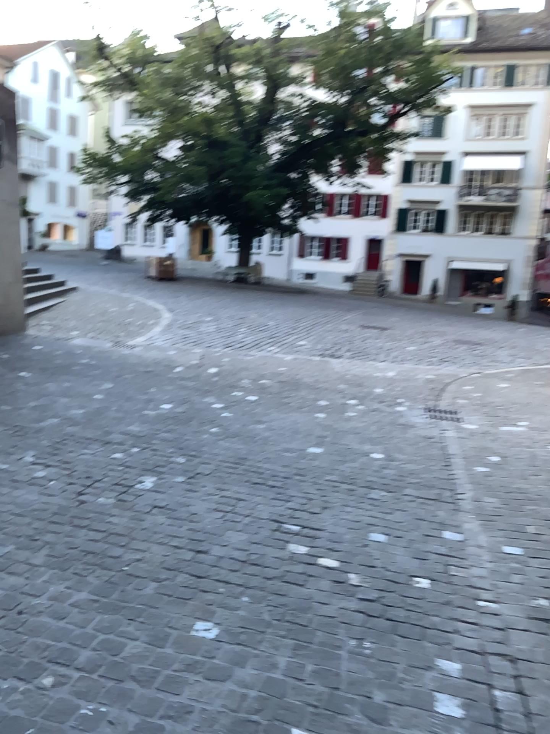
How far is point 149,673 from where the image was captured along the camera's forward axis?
2020 mm

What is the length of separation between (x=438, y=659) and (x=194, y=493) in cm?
174

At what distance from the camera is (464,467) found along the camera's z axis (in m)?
4.57

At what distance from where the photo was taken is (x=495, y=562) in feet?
10.2

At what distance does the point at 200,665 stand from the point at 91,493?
1.59 m

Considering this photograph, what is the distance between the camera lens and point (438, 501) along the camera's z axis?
152 inches

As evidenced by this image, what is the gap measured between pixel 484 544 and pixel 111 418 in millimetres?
2909

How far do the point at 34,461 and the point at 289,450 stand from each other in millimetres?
1739

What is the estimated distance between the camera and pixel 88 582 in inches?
99.8

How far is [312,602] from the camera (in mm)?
2561

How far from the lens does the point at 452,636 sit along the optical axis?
2422 millimetres

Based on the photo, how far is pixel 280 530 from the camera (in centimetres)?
321

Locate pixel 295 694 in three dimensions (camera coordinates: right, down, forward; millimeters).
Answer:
(68, 1072, 1974)

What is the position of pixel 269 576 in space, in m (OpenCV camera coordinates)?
(-0.02, 0.96, 2.72)

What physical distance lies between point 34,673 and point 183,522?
127 cm

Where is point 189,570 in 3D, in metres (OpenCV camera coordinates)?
(-0.37, 0.93, 2.70)

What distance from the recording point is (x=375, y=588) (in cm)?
273
